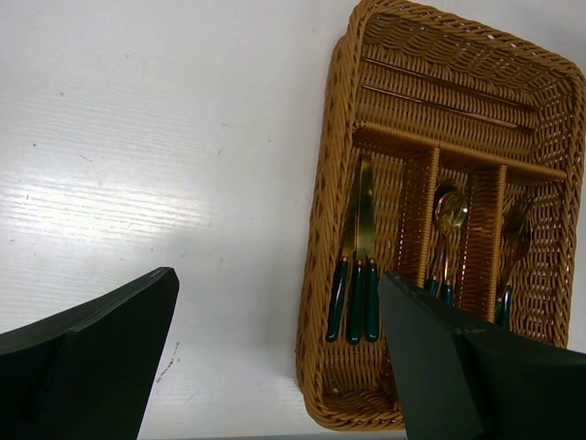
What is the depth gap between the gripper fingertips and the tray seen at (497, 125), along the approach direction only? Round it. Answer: 0.30 m
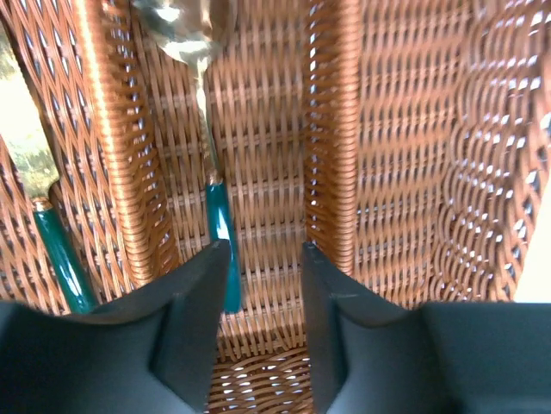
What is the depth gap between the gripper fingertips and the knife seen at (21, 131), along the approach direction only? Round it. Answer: 0.04 m
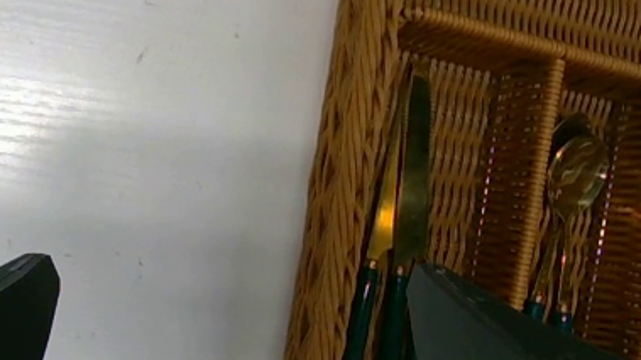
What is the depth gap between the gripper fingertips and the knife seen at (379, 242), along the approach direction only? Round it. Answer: 0.12 m
